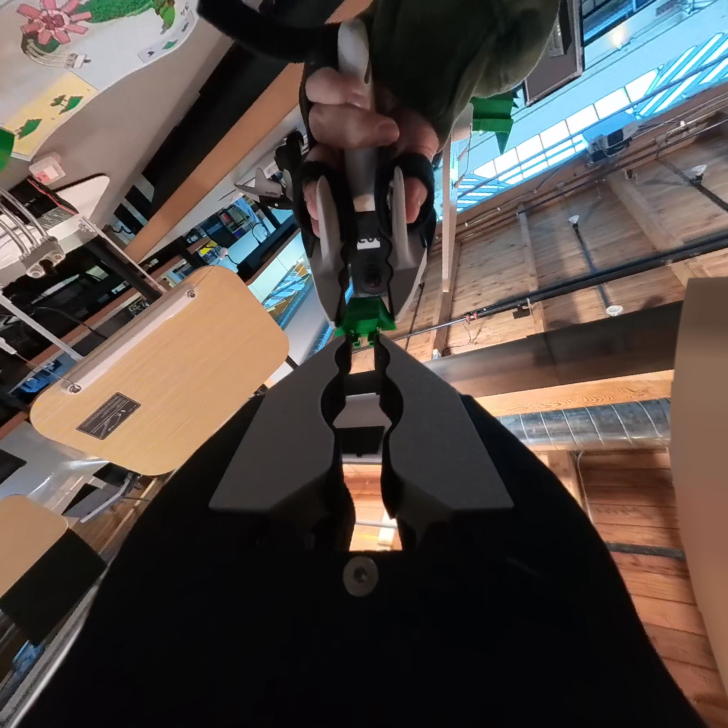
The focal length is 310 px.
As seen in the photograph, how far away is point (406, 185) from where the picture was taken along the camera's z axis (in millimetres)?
166

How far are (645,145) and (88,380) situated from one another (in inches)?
258.82

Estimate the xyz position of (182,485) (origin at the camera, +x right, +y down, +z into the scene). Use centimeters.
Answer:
(-4.1, 2.8, 6.9)

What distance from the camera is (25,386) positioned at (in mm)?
1587

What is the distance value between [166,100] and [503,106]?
2.026 feet

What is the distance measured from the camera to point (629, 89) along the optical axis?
14.137 ft

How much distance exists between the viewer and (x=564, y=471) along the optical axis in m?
2.057

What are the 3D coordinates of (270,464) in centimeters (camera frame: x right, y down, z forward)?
(-2.3, 2.4, 7.4)

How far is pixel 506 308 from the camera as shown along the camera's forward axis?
3.482m

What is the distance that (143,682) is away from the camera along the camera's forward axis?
0.040m

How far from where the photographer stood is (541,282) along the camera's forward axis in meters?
4.082

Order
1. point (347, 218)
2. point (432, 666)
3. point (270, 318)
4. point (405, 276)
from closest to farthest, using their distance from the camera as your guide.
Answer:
point (432, 666)
point (405, 276)
point (347, 218)
point (270, 318)

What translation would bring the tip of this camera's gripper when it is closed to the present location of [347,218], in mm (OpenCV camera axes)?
(-11, -81, 45)

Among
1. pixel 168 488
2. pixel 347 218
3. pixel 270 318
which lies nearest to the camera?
pixel 168 488

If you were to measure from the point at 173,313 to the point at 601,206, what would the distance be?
232.84 inches

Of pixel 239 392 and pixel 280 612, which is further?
pixel 239 392

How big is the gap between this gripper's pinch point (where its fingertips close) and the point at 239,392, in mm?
497

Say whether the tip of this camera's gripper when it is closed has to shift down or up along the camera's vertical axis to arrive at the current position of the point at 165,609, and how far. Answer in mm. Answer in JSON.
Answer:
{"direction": "down", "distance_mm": 51}

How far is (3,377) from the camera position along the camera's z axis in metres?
1.322

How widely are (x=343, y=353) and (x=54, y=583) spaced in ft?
5.516

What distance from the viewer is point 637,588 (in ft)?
5.832

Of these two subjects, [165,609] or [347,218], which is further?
[347,218]

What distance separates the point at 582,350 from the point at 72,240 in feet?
7.835

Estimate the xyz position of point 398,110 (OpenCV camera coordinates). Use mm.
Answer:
(21, -152, 183)

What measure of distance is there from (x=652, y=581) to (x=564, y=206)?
523.7 cm

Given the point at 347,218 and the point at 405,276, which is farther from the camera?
the point at 347,218

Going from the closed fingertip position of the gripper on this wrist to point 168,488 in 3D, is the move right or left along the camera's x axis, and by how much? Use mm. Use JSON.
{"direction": "left", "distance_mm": 44}
